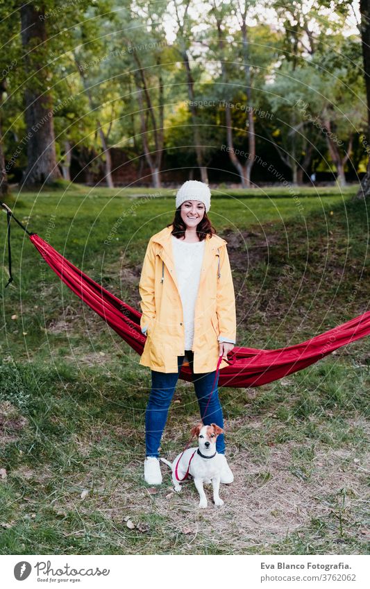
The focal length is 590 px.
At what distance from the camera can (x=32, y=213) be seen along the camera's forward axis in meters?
9.62

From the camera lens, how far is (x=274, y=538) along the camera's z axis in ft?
10.3

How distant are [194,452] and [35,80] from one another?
7705 mm

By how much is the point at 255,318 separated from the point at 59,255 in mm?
2767

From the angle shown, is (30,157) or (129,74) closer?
(30,157)

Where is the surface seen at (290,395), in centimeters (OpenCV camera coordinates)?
(86, 82, 482)

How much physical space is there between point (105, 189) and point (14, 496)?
12578 mm

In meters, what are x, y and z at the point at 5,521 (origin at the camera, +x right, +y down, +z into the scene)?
(-1.00, 1.26, 3.28)

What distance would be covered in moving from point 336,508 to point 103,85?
2435 cm

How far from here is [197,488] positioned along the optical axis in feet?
11.0

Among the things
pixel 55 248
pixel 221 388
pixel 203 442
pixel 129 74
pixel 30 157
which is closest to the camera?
pixel 203 442

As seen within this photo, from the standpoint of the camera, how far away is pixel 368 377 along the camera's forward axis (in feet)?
16.5

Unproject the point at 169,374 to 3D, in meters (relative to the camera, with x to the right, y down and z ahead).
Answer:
(-0.09, 0.46, 3.42)

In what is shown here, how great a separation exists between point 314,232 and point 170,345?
15.9 ft

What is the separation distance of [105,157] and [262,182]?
26.1ft

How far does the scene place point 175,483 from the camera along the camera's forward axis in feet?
11.7

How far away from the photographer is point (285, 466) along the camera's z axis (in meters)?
3.83

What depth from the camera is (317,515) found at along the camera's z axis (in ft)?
11.0

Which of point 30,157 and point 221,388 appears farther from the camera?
point 30,157

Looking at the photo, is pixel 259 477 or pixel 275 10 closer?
pixel 259 477

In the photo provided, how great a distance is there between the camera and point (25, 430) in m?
4.20

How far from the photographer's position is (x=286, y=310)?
21.4 feet

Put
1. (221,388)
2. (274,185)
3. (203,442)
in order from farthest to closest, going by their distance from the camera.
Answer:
(274,185) > (221,388) > (203,442)
